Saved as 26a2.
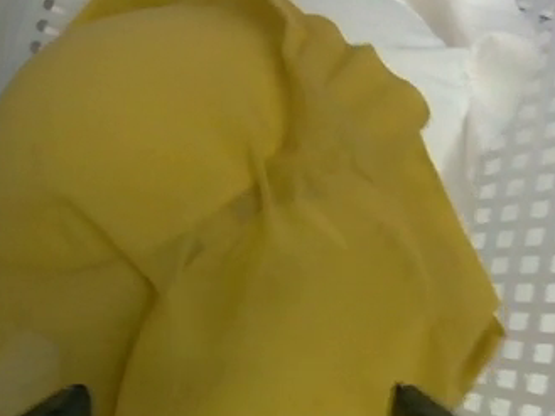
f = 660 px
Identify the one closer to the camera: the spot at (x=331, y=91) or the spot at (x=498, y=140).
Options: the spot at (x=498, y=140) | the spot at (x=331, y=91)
the spot at (x=331, y=91)
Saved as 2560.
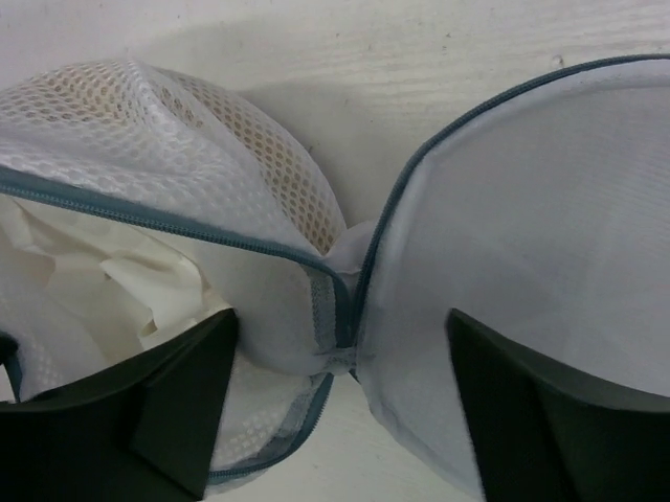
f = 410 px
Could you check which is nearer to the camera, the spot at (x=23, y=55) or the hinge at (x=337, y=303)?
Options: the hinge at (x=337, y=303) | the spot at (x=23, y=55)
the hinge at (x=337, y=303)
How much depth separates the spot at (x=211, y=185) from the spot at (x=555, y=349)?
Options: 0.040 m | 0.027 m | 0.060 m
0.060 m
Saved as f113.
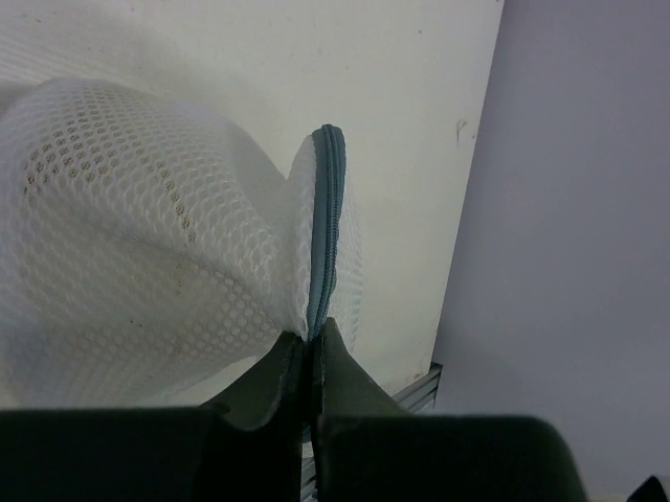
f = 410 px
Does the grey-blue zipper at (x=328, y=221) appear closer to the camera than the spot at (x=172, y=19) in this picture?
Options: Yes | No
Yes
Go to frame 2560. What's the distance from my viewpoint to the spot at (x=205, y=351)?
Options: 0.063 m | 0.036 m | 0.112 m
0.112 m
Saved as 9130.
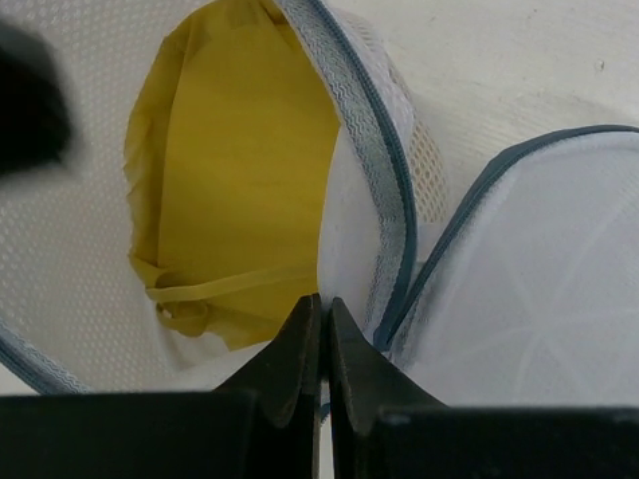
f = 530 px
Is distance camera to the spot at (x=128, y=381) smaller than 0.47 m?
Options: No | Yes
Yes
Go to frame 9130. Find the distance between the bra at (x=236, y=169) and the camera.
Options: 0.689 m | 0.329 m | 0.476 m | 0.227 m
0.227 m
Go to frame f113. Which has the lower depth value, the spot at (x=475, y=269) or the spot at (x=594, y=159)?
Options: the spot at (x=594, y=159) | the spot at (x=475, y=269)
the spot at (x=594, y=159)
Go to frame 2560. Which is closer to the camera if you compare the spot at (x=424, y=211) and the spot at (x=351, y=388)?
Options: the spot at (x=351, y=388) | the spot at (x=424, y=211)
the spot at (x=424, y=211)
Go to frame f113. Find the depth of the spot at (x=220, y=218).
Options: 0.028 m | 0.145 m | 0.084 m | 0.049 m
0.145 m
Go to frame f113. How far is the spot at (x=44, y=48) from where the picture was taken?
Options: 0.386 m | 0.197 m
0.197 m
